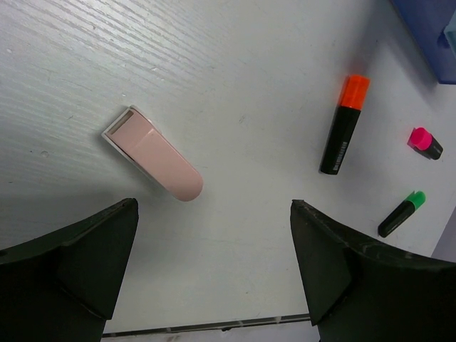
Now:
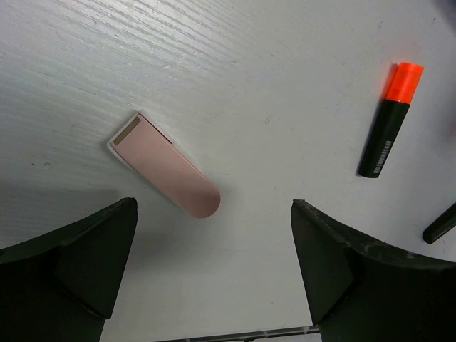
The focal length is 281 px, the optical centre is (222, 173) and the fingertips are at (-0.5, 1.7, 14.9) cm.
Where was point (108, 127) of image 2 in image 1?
[102, 120]
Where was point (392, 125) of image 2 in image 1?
[347, 128]
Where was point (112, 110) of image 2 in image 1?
[106, 104]
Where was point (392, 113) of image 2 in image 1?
[347, 118]
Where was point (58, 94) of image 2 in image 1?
[58, 88]
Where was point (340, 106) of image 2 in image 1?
[303, 110]
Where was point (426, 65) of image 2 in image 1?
[371, 78]
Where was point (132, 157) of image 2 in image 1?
[127, 145]
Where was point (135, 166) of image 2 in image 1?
[129, 152]
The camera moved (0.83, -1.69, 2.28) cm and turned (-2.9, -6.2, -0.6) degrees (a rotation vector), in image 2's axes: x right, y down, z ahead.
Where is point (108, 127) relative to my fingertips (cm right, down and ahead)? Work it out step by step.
In image 1: (102, 120)
Lens distortion: small
With the camera's turn undone = (102, 120) rotated by (2.9, 6.2, 0.6) degrees = (136, 106)
Parallax in x = 136 - 108 = 28 px
Pixels from centre = 136 - 222 = -86 px
Depth = (focal length · move right - pixels from centre · move ahead) / parallax = (281 · 0.83 - (-86) · 2.28) / 28 = (233.23 - (-196.08)) / 28 = 429.31 / 28 = 15.3 cm
Right of the camera = (x - centre x) · depth / focal length = (108 - 222) · 15.3 / 281 = -6.2 cm
Down from the camera = (y - centre y) · depth / focal length = (127 - 173) · 15.3 / 281 = -2.5 cm
From the fingertips = (right, down, depth) - fingertips = (-6.2, -2.5, 15.3) - (-0.5, 1.7, 14.9) = (-5.7, -4.2, 0.4) cm
If I closed now, would that point be between the fingertips? no
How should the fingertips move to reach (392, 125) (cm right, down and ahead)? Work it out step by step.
In image 1: (347, 128)
Lens distortion: small
With the camera's turn undone = (347, 128) rotated by (2.9, 6.2, 0.6) degrees = (387, 112)
Parallax in y = 112 - 125 = -13 px
Pixels from centre = 112 - 173 = -61 px
Depth = (focal length · move down - pixels from centre · move ahead) / parallax = (281 · (-1.69) - (-61) · 2.28) / (-13) = (-474.89 - (-139.08)) / (-13) = -335.81 / (-13) = 25.8 cm
Right of the camera ≈ 15.8 cm
Down from the camera ≈ -4.5 cm
From the fingertips = (right, down, depth) - fingertips = (15.8, -4.5, 25.8) - (-0.5, 1.7, 14.9) = (16.3, -6.2, 10.9) cm
If I closed now, would that point be between the fingertips? no
